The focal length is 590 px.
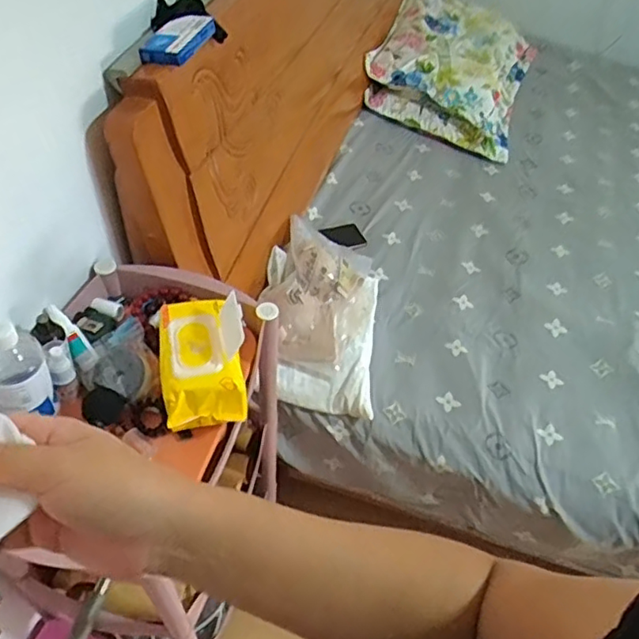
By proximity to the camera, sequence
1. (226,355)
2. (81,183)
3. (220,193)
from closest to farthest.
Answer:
(226,355)
(81,183)
(220,193)

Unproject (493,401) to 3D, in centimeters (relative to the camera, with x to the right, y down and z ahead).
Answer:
(36.2, 17.0, 123.5)

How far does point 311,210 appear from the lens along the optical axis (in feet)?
4.908

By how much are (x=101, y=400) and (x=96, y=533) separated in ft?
1.621

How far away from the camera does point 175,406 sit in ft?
2.400

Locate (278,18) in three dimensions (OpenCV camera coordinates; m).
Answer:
(-0.076, -0.563, 1.113)

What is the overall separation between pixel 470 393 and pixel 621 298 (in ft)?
1.667

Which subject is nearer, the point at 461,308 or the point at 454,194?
the point at 461,308

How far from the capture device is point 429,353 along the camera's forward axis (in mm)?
1299

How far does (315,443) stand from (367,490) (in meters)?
0.175

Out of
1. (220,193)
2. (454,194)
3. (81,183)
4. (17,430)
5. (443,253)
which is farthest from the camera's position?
(454,194)

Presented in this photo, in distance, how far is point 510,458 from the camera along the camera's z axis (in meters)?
1.146

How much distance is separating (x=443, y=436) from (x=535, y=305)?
469 millimetres

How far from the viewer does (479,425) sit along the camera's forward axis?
118.1 centimetres

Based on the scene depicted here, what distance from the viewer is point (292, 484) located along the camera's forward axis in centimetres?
141.8

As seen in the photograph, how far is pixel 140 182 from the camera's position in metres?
0.849

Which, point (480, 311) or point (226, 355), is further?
point (480, 311)

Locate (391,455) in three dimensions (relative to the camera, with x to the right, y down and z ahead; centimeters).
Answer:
(14.4, 26.9, 118.0)

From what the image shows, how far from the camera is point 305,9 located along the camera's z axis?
1237 millimetres

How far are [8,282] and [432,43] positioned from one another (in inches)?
65.09

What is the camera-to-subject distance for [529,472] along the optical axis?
1.137 meters

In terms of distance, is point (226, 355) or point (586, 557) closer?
point (226, 355)

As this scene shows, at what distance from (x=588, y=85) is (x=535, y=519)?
1702mm
